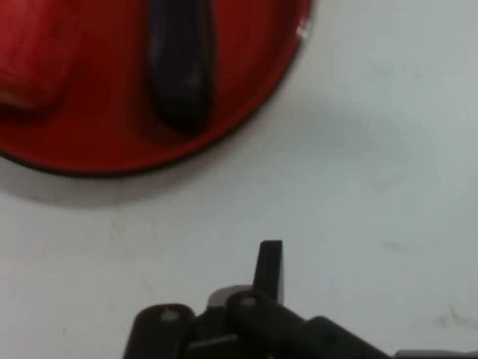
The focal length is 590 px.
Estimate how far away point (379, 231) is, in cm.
34.6
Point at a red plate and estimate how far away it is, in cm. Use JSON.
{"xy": [103, 132], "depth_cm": 35.5}
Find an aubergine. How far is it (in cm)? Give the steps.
Position in the image: (181, 24)
Opposite edges: (148, 26), (214, 25)
Apparent span = √((214 - 148)² + (26 - 25)²) = 66 px
True span ≈ 3.9 cm
Depth = focal length · true span / apparent span = 590 · 3.9 / 66 = 34.9 cm
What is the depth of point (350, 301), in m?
0.337
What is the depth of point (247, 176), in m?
0.355
